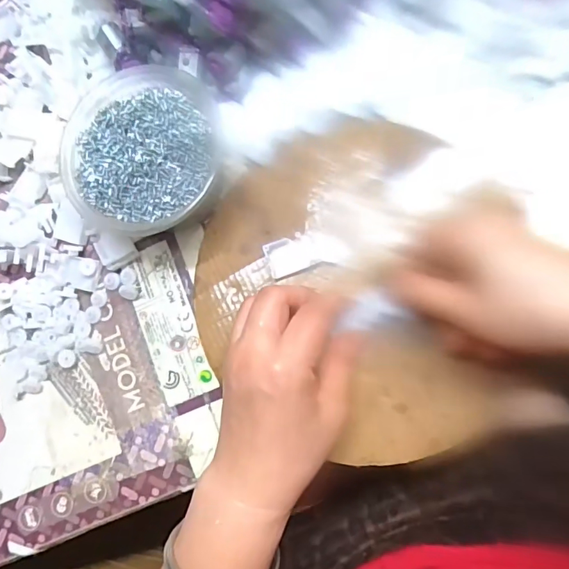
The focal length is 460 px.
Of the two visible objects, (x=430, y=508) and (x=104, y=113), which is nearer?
(x=104, y=113)

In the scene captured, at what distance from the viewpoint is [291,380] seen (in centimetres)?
24.0

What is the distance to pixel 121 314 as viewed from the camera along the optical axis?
330 mm

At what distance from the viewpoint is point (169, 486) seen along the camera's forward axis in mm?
307

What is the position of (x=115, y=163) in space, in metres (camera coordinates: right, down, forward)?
(-0.111, -0.080, 0.300)

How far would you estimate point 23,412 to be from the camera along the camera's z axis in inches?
12.78

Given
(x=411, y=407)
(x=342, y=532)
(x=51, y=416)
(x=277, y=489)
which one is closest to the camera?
(x=277, y=489)

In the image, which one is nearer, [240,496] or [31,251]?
[240,496]

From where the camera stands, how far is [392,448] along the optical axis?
0.287 m

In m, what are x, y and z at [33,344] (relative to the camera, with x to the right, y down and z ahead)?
(-0.181, 0.043, 0.329)

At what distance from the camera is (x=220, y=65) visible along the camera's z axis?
0.313m

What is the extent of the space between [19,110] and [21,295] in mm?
140

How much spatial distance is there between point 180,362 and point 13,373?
12.5 cm

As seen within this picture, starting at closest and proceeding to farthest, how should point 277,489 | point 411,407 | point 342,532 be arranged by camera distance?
point 277,489 → point 411,407 → point 342,532

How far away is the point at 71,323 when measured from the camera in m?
0.327

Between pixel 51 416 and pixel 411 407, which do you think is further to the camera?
pixel 51 416

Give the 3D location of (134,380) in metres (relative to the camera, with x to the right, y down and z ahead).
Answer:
(-0.106, 0.068, 0.321)

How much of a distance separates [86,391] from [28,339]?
0.059 meters

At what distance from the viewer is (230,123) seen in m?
0.325

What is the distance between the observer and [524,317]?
228 mm

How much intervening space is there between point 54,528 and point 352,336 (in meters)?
0.238

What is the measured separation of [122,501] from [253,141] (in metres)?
0.264

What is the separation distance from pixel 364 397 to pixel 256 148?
0.188 meters
